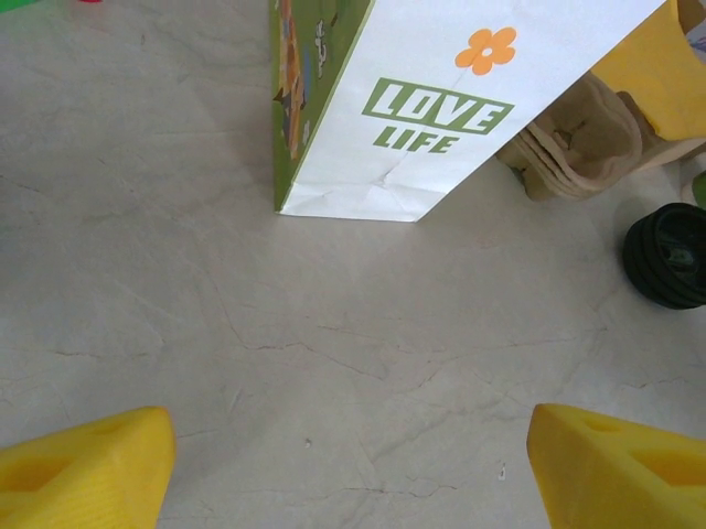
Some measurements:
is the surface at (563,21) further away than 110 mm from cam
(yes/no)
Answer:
yes
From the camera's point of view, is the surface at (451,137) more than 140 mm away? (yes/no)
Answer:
yes
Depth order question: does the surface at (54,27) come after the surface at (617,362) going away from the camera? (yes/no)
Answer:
no
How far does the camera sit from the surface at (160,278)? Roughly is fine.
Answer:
approximately 266 mm
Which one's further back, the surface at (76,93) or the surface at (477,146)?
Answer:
the surface at (76,93)
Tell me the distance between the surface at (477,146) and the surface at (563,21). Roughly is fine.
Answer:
approximately 81 mm
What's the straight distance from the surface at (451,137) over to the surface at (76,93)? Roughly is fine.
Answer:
approximately 250 mm
